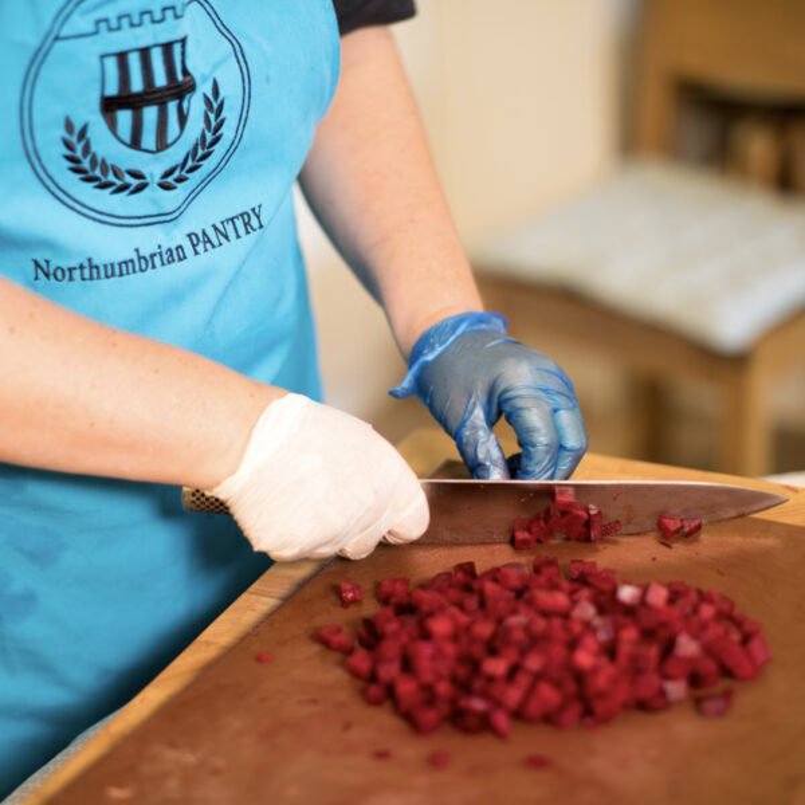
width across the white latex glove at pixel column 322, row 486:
102 millimeters.
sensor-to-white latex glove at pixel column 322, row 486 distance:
873 millimeters.
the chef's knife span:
330 millimeters.
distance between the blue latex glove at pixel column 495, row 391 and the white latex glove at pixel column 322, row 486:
148 millimeters.
